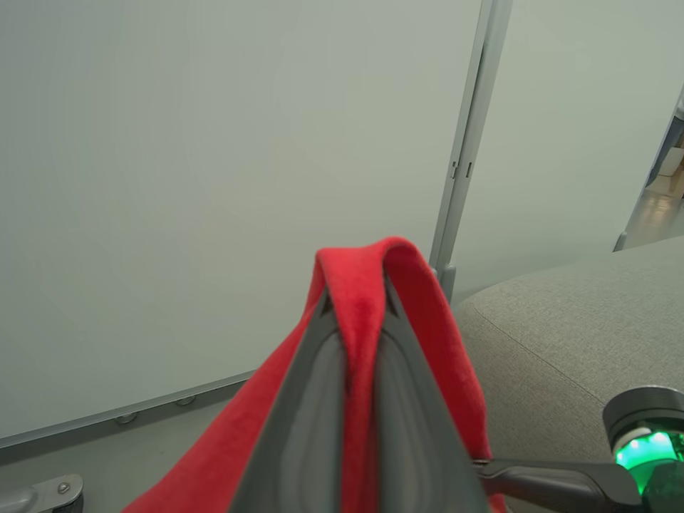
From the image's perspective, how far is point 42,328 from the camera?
1.627 ft

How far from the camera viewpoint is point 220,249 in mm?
575

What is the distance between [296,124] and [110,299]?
15.29 inches

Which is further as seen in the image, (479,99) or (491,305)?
(479,99)

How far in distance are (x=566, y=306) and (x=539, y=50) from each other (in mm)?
575

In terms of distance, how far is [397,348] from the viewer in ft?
0.243

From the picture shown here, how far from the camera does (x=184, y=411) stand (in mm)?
708

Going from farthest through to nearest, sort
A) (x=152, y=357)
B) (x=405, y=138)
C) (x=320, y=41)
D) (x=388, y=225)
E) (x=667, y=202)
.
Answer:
(x=667, y=202), (x=388, y=225), (x=405, y=138), (x=152, y=357), (x=320, y=41)

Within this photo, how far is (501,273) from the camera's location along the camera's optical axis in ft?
3.357

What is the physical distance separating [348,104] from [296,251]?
27.1cm

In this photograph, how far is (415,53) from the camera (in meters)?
0.592

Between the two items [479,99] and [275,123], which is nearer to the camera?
[275,123]

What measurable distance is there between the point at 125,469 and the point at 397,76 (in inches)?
32.25

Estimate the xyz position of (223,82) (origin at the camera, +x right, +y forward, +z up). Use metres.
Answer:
(-0.159, 0.467, 0.237)

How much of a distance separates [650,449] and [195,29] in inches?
22.02

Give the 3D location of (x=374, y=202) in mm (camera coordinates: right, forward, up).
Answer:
(68, 689, 108)

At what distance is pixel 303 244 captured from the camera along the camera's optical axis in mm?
652

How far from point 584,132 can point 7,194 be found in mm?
1232

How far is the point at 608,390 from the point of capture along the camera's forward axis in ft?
1.289

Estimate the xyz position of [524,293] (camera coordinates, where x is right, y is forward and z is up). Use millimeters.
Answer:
(293, 552, -60)

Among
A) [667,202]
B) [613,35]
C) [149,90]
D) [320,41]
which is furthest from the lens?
[667,202]

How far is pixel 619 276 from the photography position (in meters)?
0.605
